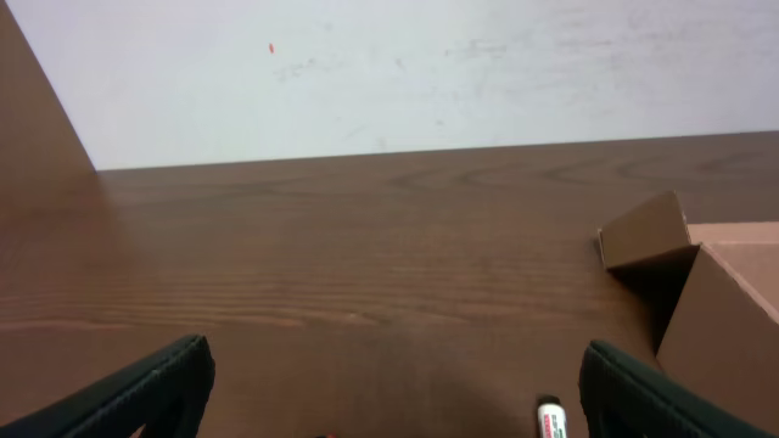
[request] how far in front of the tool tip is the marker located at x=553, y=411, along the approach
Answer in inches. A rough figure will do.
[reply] 4in
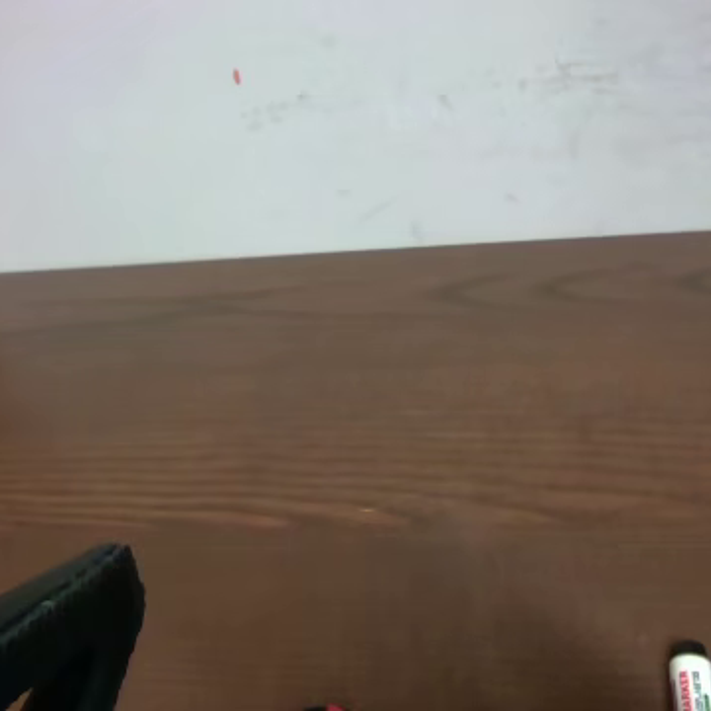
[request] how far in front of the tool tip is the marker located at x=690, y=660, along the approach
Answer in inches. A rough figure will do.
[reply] 4in
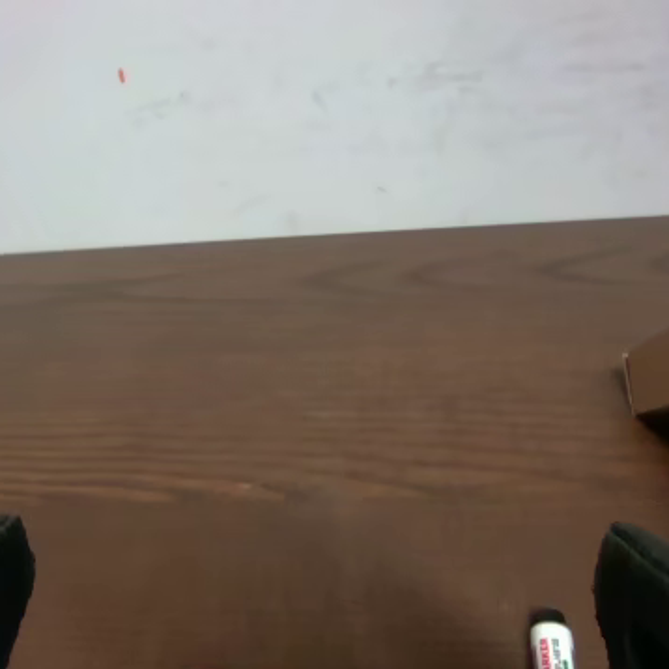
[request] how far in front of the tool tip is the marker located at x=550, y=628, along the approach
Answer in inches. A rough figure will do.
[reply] 4in
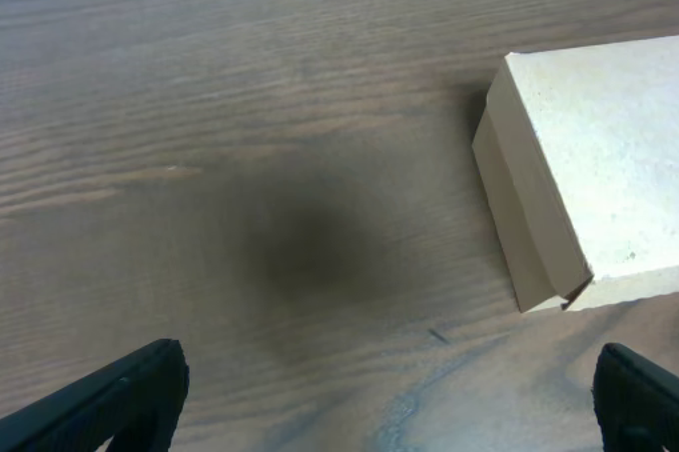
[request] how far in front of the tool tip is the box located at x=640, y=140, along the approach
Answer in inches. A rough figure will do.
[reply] 6in
